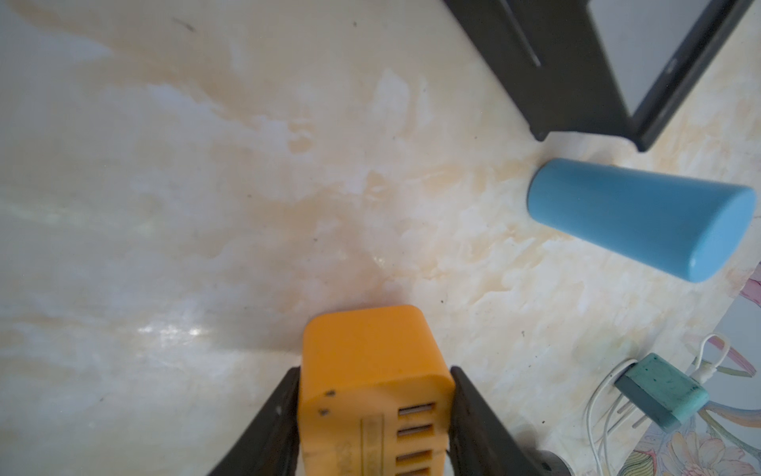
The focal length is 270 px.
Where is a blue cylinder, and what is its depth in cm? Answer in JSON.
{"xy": [675, 222], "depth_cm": 8.0}
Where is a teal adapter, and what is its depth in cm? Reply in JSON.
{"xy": [656, 387], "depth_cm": 23.7}
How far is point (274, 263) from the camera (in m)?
0.089
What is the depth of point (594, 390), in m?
0.245
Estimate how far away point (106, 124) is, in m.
0.063
